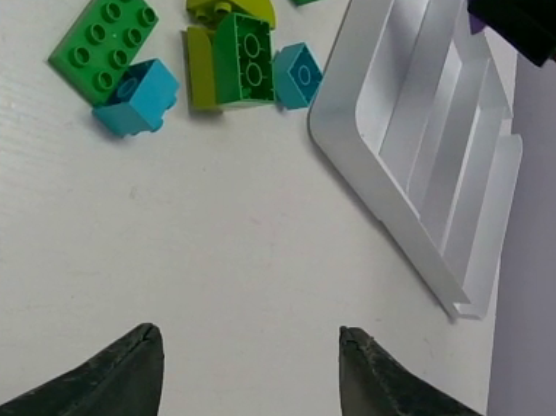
Taking max over x of the image's centre point and the small teal lego at (x=146, y=93), which would be picked, the object or the centre? the centre
If a caption for this image read 'the small teal lego at (x=146, y=93) is on the left, the green brick at (x=243, y=66) is on the right', would the caption contain an error? no
To shift the view from the green brick at (x=243, y=66) toward the green lego at (x=111, y=29), should the camera pan left or right? left
Suppose the wrist-camera picture is spun 180 degrees. Of the green lego at (x=111, y=29) or the small teal lego at (x=146, y=93), which ends up closer to the image's top? the small teal lego
